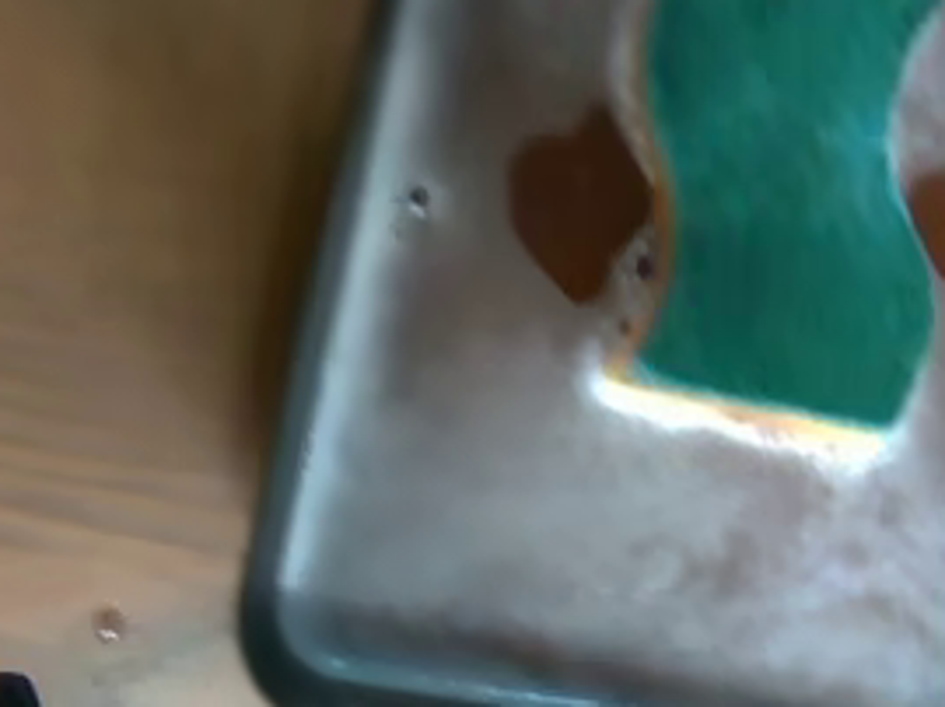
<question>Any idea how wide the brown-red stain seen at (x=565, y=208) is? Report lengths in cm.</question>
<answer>~3.4 centimeters</answer>
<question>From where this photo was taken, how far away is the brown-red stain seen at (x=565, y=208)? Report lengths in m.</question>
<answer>~0.271 meters</answer>
